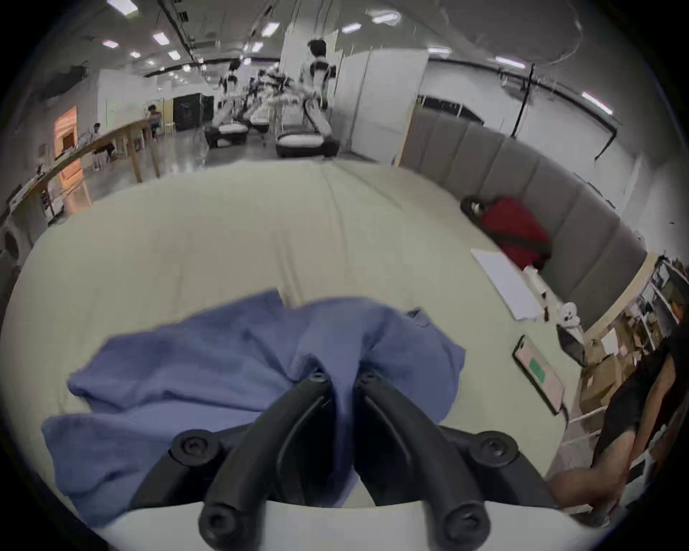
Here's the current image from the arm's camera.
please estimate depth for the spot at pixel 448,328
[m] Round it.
0.26 m
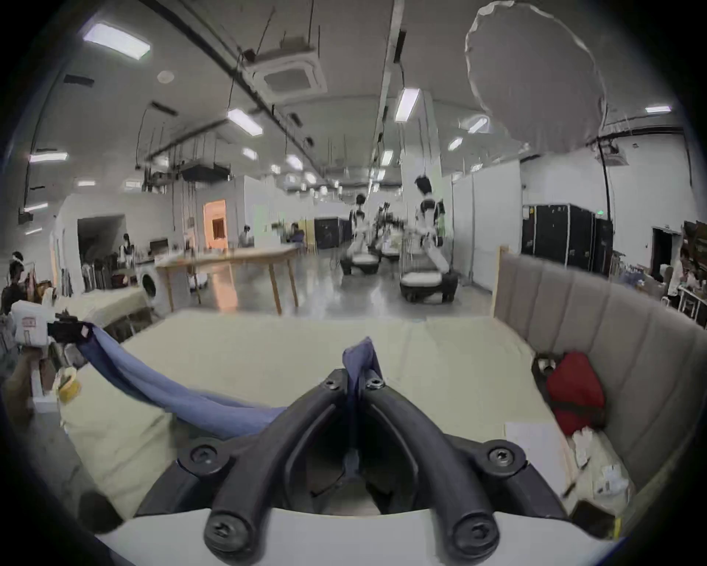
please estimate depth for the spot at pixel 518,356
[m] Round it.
0.58 m
